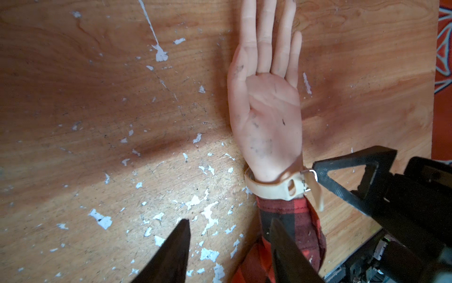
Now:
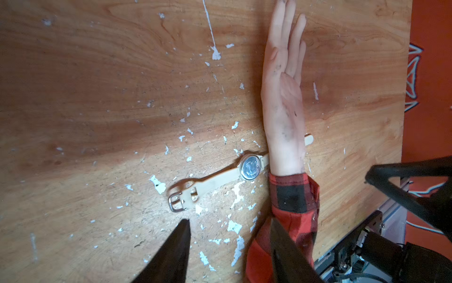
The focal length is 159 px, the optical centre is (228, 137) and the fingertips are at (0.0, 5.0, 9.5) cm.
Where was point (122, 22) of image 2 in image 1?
[20, 29]
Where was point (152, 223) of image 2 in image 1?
[99, 263]
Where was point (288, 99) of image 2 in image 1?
[270, 105]
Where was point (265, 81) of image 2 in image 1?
[228, 85]
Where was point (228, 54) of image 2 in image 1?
[179, 52]
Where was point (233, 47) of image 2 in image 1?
[184, 42]
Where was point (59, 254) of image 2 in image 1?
out of view
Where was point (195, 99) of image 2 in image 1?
[138, 113]
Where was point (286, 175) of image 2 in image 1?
[268, 198]
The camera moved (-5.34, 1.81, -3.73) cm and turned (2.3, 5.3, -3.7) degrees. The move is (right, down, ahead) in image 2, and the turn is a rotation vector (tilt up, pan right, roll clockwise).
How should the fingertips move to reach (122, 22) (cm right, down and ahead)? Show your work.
Same point in image 1: (20, 29)
Lens distortion: small
Corrected for the turn = (20, 29) rotated by (-2.3, -5.3, 3.7) degrees = (-9, 9)
Parallax in x = -9 - 122 = -131 px
Pixels from centre = -9 - 228 = -237 px
Depth = (focal length · move right - pixels from centre · move ahead) / parallax = (159 · (-5.34) - (-237) · (-3.73)) / (-131) = (-849.06 - 884.01) / (-131) = -1733.07 / (-131) = 13.2 cm
Right of the camera ≈ -8.9 cm
Down from the camera ≈ -8.9 cm
Offset = (right, down, depth) - fingertips = (-8.9, -8.9, 13.2) - (0.0, 5.0, 9.5) = (-8.9, -13.9, 3.7) cm
Between the fingers? no
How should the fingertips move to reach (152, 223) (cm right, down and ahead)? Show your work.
Same point in image 1: (99, 263)
Lens distortion: small
Corrected for the turn = (99, 263) rotated by (-2.3, -5.3, 3.7) degrees = (58, 276)
Parallax in x = 58 - 152 = -94 px
Pixels from centre = 58 - 228 = -170 px
Depth = (focal length · move right - pixels from centre · move ahead) / parallax = (159 · (-5.34) - (-170) · (-3.73)) / (-94) = (-849.06 - 634.1) / (-94) = -1483.16 / (-94) = 15.8 cm
Right of the camera ≈ -7.6 cm
Down from the camera ≈ 8.2 cm
Offset = (right, down, depth) - fingertips = (-7.6, 8.2, 15.8) - (0.0, 5.0, 9.5) = (-7.6, 3.2, 6.3) cm
Between the fingers? no
